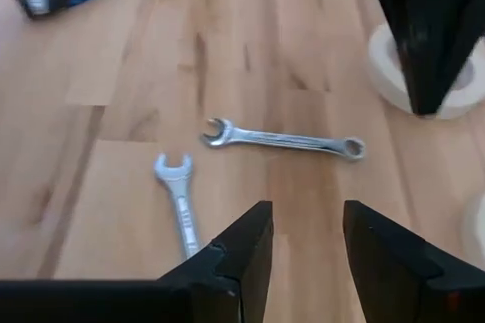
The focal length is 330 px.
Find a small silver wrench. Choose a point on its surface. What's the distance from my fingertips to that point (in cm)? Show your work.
Where the fingertips would meet: pixel (313, 216), depth ≈ 11.0 cm
Small silver wrench: pixel (348, 147), depth ≈ 25.1 cm
Ahead = object depth − fingertip depth = 25.1 − 11.0 = 14.1 cm
Right of the fingertips ≈ 4.0 cm
Down from the fingertips ≈ -2.9 cm
Total distance = √(ahead² + right² + down²) = √(14.1² + 4.0² + (-2.9)²) = 14.9 cm
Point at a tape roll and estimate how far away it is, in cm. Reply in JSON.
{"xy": [471, 87], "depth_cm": 27.8}
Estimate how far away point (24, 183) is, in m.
0.203
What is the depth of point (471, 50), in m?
0.149
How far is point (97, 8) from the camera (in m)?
0.296
